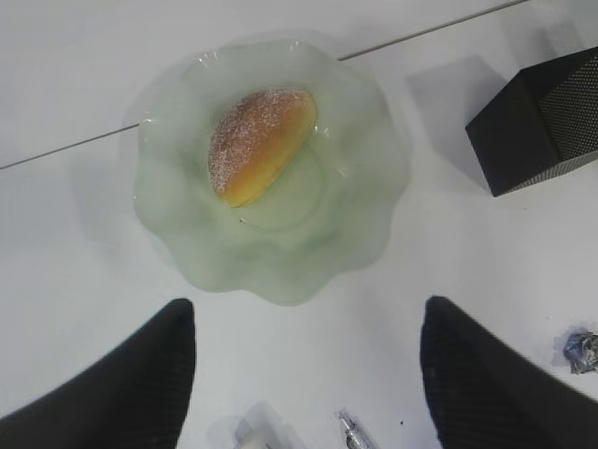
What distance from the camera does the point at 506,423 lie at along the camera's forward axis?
75 millimetres

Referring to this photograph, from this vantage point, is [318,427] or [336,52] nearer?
[318,427]

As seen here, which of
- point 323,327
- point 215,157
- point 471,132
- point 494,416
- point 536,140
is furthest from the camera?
point 471,132

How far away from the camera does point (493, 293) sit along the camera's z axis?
40.1 centimetres

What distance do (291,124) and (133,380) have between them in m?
0.311

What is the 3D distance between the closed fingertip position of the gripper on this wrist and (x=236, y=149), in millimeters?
256

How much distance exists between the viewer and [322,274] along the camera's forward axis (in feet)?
1.170

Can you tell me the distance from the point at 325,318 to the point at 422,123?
0.201 meters

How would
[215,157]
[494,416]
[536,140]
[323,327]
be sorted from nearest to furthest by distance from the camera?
1. [494,416]
2. [536,140]
3. [215,157]
4. [323,327]

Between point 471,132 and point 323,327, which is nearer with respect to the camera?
point 323,327

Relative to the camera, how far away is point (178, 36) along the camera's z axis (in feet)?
1.466

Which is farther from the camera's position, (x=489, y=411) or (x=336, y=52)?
(x=336, y=52)

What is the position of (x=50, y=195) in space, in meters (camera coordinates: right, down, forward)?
(-0.222, -0.011, 0.414)

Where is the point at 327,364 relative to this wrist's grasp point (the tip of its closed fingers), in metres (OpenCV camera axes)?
(0.021, 0.099, 0.268)

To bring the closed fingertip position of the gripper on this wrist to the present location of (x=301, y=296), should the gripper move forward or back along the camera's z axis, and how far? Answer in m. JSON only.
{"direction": "forward", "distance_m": 0.227}

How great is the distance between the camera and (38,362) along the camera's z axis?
38.6 cm

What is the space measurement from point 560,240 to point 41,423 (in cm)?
43.7

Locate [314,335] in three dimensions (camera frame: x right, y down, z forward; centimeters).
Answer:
(1.3, 10.8, 39.3)

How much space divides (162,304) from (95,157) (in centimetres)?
14.7

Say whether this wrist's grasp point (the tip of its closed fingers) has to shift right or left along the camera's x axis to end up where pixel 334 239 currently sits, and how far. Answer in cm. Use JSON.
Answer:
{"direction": "right", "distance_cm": 2.8}

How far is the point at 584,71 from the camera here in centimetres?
35.0

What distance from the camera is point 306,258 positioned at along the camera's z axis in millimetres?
386

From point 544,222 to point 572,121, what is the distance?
90mm

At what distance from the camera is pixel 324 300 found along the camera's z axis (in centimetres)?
39.9

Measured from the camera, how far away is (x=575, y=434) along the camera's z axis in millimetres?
64

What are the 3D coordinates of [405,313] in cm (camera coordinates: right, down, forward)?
(9.2, 9.0, 39.7)
